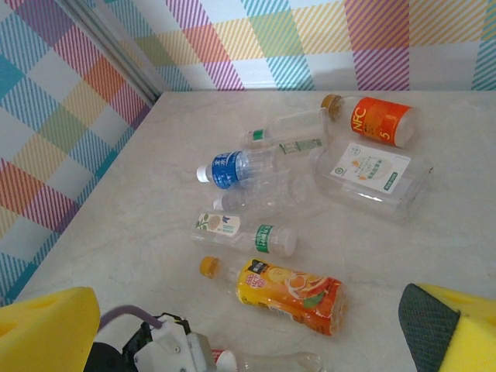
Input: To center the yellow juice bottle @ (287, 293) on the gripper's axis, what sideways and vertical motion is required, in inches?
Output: Move 1.9 in right and 7.8 in down.
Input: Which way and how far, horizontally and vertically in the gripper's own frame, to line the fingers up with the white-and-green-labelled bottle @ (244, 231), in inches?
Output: You'd move 0.1 in left and 7.0 in down.
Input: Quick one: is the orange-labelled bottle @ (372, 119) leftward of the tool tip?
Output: no
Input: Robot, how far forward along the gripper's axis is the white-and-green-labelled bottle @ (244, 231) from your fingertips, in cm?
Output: Close to 29.6 cm.
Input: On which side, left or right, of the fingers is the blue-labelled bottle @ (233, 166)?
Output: From what I can see, left.
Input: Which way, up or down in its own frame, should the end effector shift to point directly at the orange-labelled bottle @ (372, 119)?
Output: It's down.
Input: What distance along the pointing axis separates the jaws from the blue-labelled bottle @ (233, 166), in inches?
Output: 15.9 in.
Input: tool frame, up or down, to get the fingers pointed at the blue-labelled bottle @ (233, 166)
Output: Go down.
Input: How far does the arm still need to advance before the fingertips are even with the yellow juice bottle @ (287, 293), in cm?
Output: It's 19.8 cm.
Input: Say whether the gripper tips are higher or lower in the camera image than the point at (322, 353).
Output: The gripper tips are higher in the camera image.
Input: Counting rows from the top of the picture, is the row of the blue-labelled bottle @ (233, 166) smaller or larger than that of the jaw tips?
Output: The row number is smaller for the blue-labelled bottle @ (233, 166).
